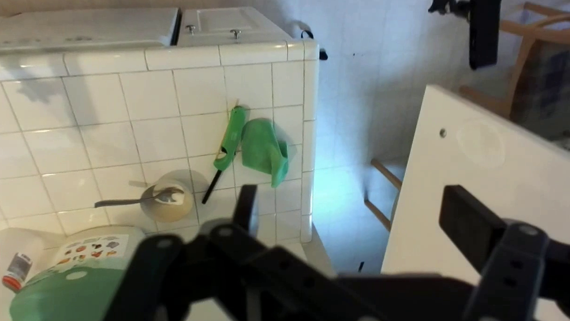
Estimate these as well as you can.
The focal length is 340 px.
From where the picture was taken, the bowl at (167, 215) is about 898 millimetres away.
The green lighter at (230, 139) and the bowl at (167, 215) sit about 264 millimetres from each other.
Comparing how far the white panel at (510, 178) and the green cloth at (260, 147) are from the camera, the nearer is the white panel.
